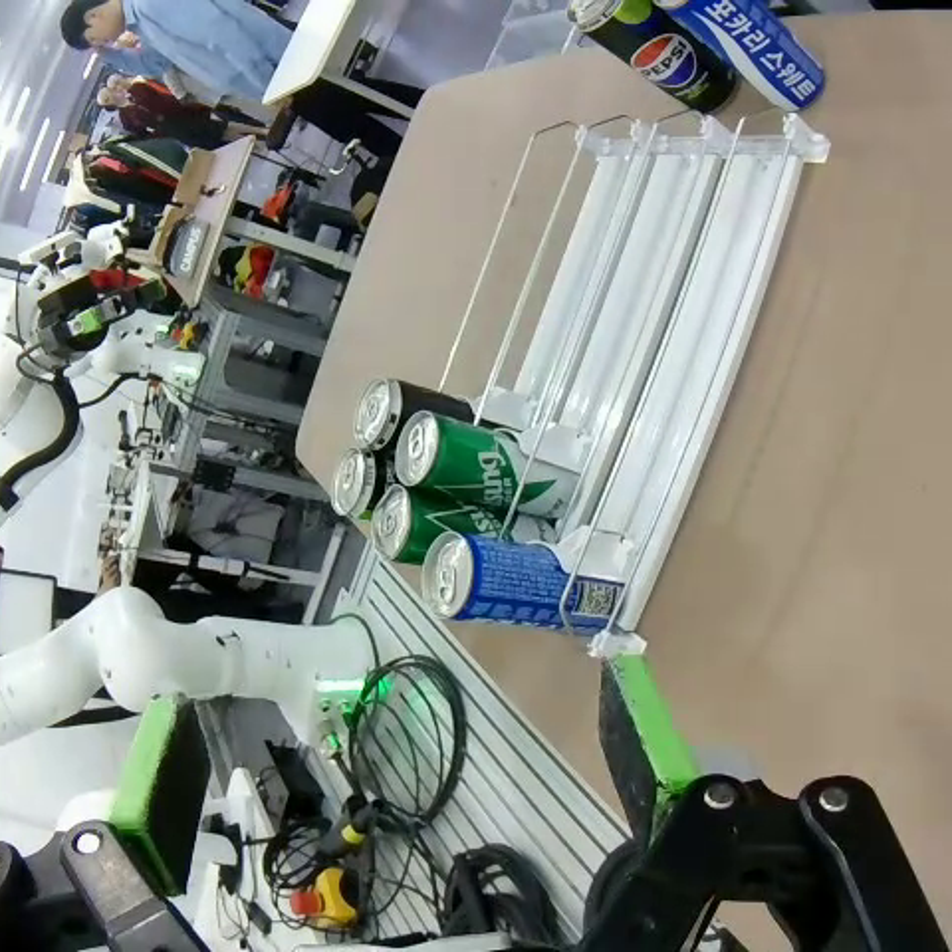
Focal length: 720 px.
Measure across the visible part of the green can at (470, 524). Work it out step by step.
Actual span ≈ 13.8 cm
Edges: (371, 524), (552, 524)
Span in the image = 552 - 371 = 181 px
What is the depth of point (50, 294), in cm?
72.1
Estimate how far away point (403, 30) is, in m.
3.53
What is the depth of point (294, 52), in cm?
193.2
